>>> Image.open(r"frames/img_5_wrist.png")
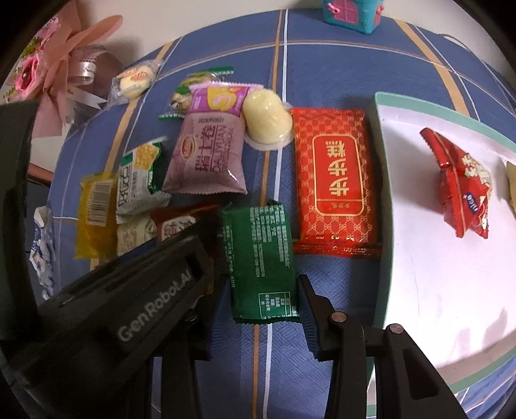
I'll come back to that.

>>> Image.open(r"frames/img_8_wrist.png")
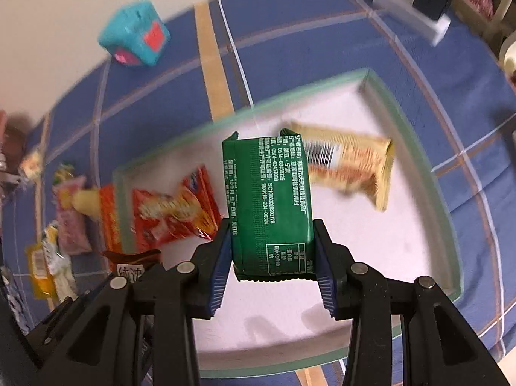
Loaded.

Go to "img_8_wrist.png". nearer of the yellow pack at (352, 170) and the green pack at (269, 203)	green pack
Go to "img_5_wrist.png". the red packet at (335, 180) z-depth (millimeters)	120
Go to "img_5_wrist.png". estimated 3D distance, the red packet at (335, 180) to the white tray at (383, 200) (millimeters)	34
